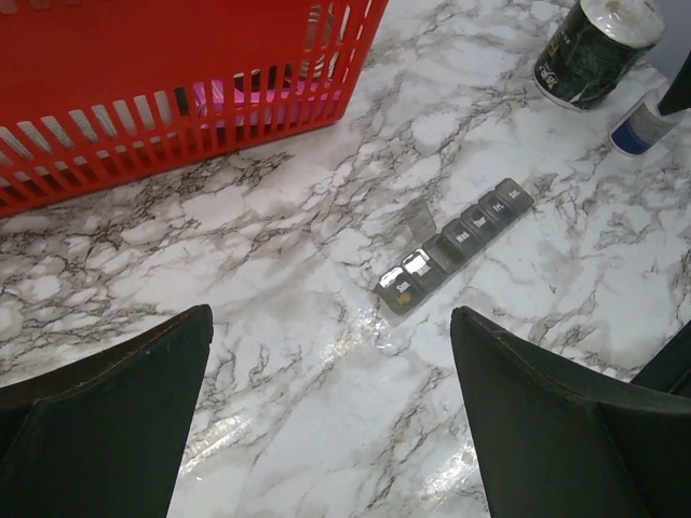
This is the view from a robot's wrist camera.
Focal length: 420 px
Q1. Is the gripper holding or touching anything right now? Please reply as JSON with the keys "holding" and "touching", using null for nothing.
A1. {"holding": null, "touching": null}

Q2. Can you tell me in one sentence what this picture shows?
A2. Two dark gripper fingers reach over a marble-patterned surface with a weekly pill organizer, a red plastic basket, and a couple of containers near the upper right corner.

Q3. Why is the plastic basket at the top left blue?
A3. It's actually red, not blue.

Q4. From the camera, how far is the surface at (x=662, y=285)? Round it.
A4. Looking through the camera, the surface at (x=662, y=285) is about 0.45 m away.

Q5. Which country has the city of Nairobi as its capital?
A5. Nairobi is the capital of Kenya.

